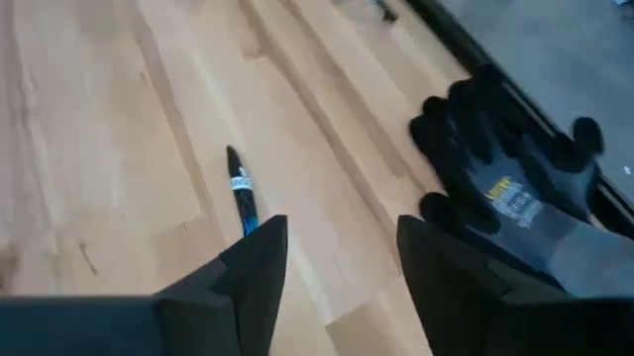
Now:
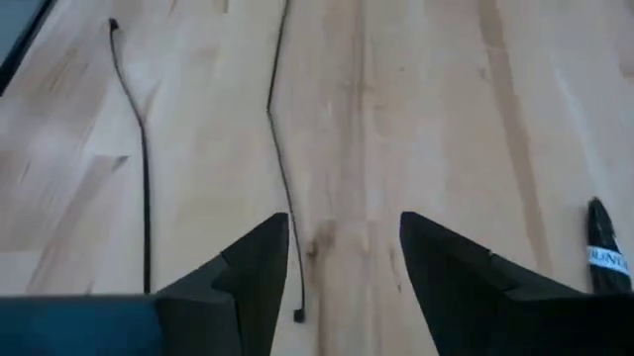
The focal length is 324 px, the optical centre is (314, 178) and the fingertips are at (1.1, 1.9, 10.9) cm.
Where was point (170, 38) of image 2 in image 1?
out of view
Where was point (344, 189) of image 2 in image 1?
[23, 210]
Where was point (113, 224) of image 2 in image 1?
out of view
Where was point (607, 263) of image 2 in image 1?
[237, 185]
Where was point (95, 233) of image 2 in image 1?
out of view
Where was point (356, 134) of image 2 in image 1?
[27, 157]
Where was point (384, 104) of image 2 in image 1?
[51, 118]
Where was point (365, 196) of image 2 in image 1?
[46, 208]
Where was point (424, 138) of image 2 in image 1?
[96, 140]
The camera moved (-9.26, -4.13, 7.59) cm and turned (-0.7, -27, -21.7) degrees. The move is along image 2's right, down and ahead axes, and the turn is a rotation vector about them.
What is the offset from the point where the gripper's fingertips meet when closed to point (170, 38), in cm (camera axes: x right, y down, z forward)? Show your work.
Match in image 1: out of view, so can't triangulate
Depth by eye ≈ 28.6 cm
Right of the camera ≈ -12.8 cm
Down from the camera ≈ -12.5 cm
From the fingertips = (right, down, depth) − fingertips = (-12.8, -12.5, 28.6) − (1.1, 1.9, 10.9) = (-13.9, -14.4, 17.7) cm
Between the fingers? no
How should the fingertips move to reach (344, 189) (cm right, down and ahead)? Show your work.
Match in image 1: (23, 210)
Lens distortion: small
Corrected for the turn = (23, 210) rotated by (0.7, 27, 21.7) degrees = (232, 139)
Disparity in x = 232 − 344 = -112 px
Pixels from centre = 232 − 314 = -82 px
Depth = (focal length × move right − pixels from centre × move ahead) / disparity = (324 × (-9.26) − (-82) × 7.59) / (-112) = (-3000.24 − (-622.38)) / (-112) = -2377.86 / (-112) = 21.2 cm
Right of the camera = (x − centre x) × depth / focal length = (344 − 314) × 21.2 / 324 = 2.0 cm
Down from the camera = (y − centre y) × depth / focal length = (189 − 178) × 21.2 / 324 = 0.7 cm
From the fingertips = (right, down, depth) − fingertips = (2.0, 0.7, 21.2) − (1.1, 1.9, 10.9) = (0.9, -1.2, 10.3) cm
Between the fingers? no
